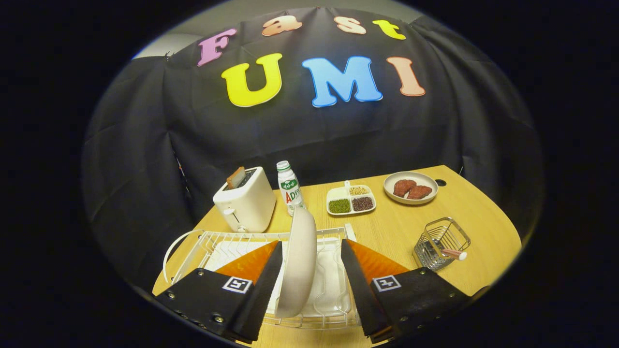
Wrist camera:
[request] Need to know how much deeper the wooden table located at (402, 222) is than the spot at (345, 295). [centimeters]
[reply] 15.8 centimetres
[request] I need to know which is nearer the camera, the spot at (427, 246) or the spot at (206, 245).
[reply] the spot at (427, 246)
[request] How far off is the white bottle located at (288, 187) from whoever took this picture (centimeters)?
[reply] 42.2 centimetres
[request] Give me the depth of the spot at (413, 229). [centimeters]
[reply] 32.5 centimetres
